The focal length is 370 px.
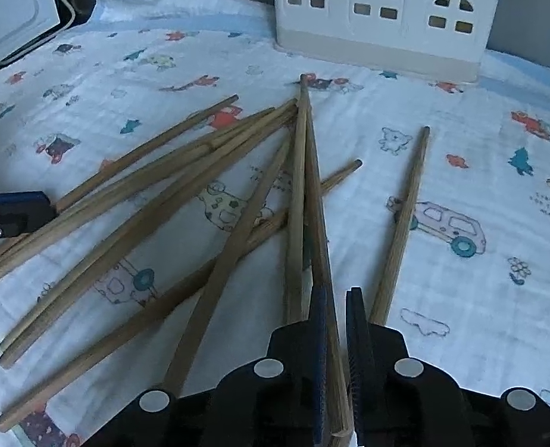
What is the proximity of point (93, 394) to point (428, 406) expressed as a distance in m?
0.133

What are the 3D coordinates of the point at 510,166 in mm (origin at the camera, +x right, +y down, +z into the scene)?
(147, -35, 194)

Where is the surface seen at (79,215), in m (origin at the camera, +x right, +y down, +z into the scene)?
(-0.116, -0.003, 0.194)

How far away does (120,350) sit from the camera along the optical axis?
0.469ft

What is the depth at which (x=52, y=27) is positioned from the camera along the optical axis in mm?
492

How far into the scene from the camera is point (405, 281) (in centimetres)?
15.4

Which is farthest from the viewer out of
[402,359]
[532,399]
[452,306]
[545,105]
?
[545,105]

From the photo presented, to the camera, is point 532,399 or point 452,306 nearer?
point 532,399

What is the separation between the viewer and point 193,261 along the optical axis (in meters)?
0.170

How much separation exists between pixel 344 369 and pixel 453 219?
9.8cm

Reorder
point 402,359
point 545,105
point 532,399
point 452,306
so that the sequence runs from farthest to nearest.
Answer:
point 545,105 → point 452,306 → point 402,359 → point 532,399

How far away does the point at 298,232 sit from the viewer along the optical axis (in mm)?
166

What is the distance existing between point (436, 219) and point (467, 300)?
4.8 cm

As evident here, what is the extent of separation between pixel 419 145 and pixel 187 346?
0.567 ft

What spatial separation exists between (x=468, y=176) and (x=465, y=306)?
0.087m

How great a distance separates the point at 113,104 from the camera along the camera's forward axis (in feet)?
0.916

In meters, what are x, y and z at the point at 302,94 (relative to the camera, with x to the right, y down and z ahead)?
(0.018, -0.090, 0.246)

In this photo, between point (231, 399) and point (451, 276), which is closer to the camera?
point (231, 399)

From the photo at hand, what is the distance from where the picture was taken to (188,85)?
28.5 cm

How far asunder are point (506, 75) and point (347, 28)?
15.9cm

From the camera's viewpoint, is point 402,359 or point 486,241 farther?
point 486,241

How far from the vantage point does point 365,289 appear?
0.503 feet

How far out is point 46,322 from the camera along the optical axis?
15.3cm
